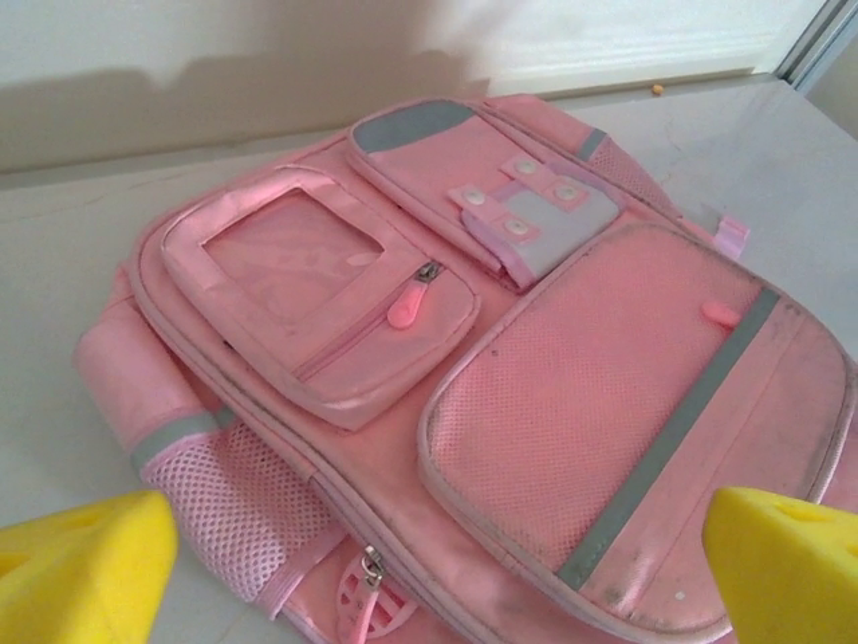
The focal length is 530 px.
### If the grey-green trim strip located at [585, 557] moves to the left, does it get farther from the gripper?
no

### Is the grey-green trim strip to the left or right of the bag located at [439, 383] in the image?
right

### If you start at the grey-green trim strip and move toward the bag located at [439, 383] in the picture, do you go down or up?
up

